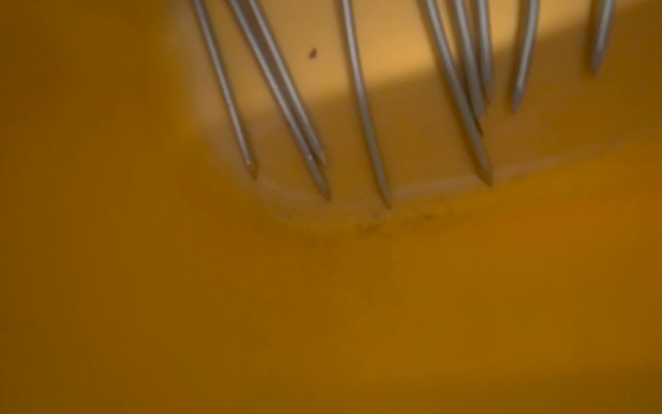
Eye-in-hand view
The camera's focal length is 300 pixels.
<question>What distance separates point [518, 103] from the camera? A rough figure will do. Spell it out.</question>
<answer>seventy-five millimetres</answer>
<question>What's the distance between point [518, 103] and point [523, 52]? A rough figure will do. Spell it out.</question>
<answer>eleven millimetres</answer>
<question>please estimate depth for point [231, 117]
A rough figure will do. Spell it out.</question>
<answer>seventy-seven millimetres</answer>
